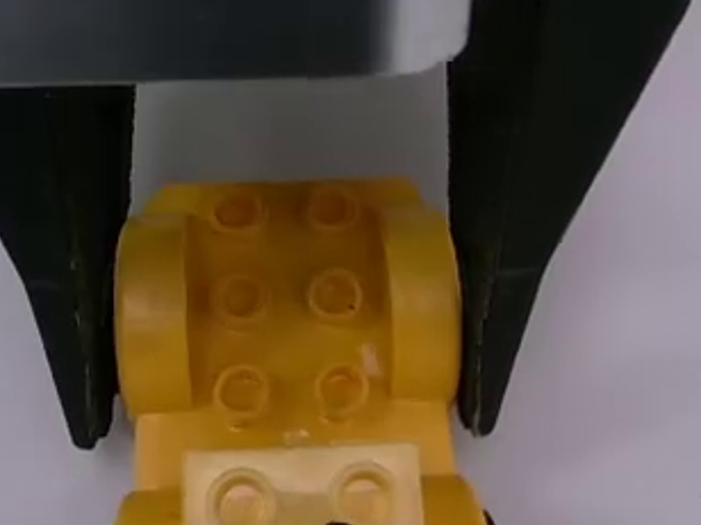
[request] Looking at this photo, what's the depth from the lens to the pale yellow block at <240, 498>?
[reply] 12.2 centimetres.
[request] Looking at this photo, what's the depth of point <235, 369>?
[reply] 14.3 centimetres.
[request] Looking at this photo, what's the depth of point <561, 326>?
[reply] 17.5 centimetres.
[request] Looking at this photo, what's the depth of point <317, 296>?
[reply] 15.0 centimetres.
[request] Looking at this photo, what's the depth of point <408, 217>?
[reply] 15.0 centimetres.
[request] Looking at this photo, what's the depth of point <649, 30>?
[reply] 11.0 centimetres.
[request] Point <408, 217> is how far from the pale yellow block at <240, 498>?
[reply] 5.5 centimetres.
